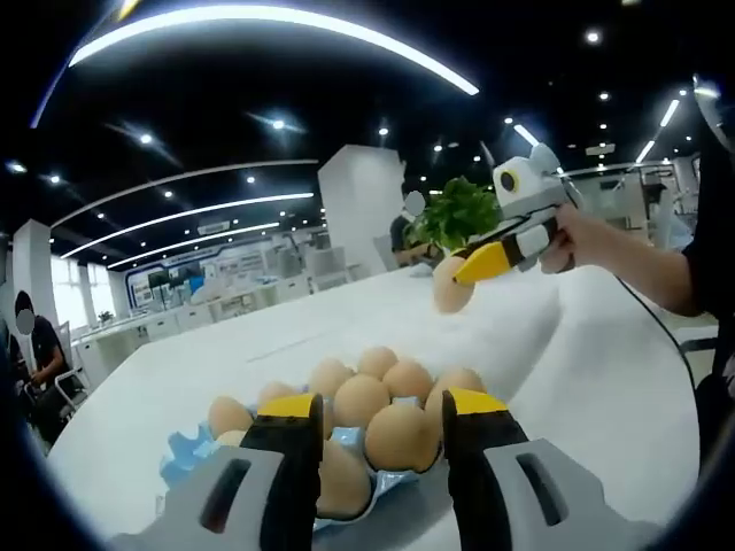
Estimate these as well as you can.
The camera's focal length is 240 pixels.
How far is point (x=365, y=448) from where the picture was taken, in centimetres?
11.1
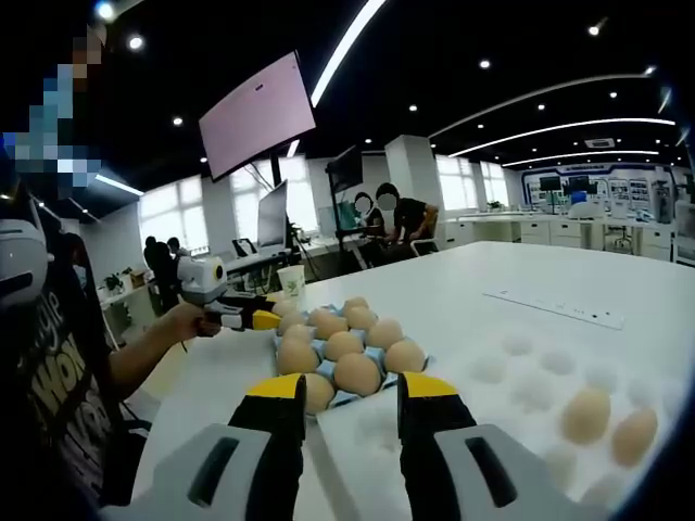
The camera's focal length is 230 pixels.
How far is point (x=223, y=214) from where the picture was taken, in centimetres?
408.6
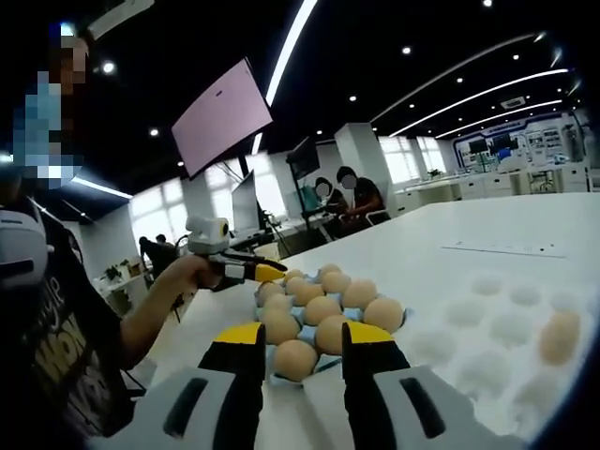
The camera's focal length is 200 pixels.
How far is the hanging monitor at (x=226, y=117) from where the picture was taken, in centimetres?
70.1
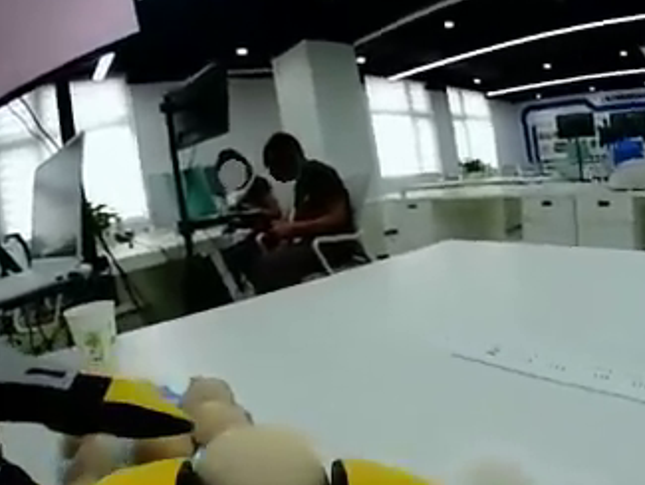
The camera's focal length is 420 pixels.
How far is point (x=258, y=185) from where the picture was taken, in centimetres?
274.6
